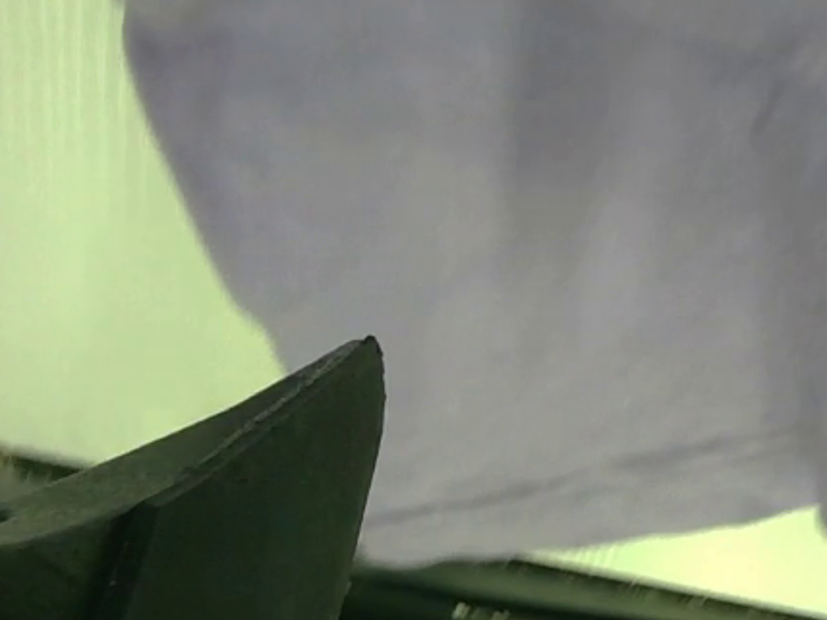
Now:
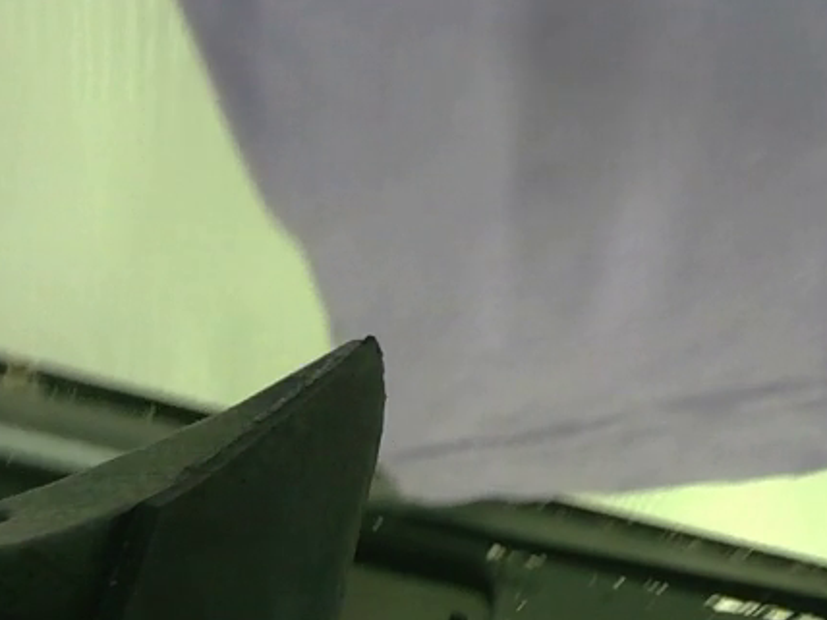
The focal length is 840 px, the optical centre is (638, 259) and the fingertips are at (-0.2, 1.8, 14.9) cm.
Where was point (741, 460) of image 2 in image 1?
[687, 513]
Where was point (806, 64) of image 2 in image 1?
[721, 153]
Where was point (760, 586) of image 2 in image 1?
out of view
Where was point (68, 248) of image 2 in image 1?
[41, 338]
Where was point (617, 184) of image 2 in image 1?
[561, 262]
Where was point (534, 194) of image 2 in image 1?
[490, 273]
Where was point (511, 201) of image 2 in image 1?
[468, 280]
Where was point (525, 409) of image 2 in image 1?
[484, 472]
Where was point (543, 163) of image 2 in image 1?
[498, 246]
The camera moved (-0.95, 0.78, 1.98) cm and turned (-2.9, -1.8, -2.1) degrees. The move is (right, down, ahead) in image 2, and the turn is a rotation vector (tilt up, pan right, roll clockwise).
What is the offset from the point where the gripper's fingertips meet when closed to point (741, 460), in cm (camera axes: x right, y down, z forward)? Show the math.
Match in image 1: (687, 513)
Lens distortion: small
Without the rotation = (687, 513) rotated by (2.9, 1.8, 2.1) degrees = (704, 470)
Disparity in x = 704 - 741 = -37 px
Pixels from centre = 704 - 638 = 66 px
Depth = (focal length · move right - pixels from centre · move ahead) / disparity = (840 · (-0.95) - 66 · 1.98) / (-37) = (-798 - 130.68) / (-37) = -928.68 / (-37) = 25.1 cm
Right of the camera = (x - centre x) · depth / focal length = (741 - 638) · 25.1 / 840 = 3.1 cm
Down from the camera = (y - centre y) · depth / focal length = (460 - 259) · 25.1 / 840 = 6.0 cm
Offset = (right, down, depth) - fingertips = (3.1, 6.0, 25.1) - (-0.2, 1.8, 14.9) = (3.3, 4.2, 10.2) cm
Is that point where the fingertips would close? no
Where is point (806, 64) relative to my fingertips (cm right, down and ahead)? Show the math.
Match in image 1: (721, 153)
Lens distortion: small
Without the rotation = (721, 153) rotated by (2.9, 1.8, 2.1) degrees = (753, 113)
Disparity in x = 753 - 806 = -53 px
Pixels from centre = 753 - 638 = 115 px
Depth = (focal length · move right - pixels from centre · move ahead) / disparity = (840 · (-0.95) - 115 · 1.98) / (-53) = (-798 - 227.7) / (-53) = -1025.7 / (-53) = 19.4 cm
Right of the camera = (x - centre x) · depth / focal length = (806 - 638) · 19.4 / 840 = 3.9 cm
Down from the camera = (y - centre y) · depth / focal length = (64 - 259) · 19.4 / 840 = -4.5 cm
Offset = (right, down, depth) - fingertips = (3.9, -4.5, 19.4) - (-0.2, 1.8, 14.9) = (4.1, -6.3, 4.5) cm
Is that point where the fingertips would close? no
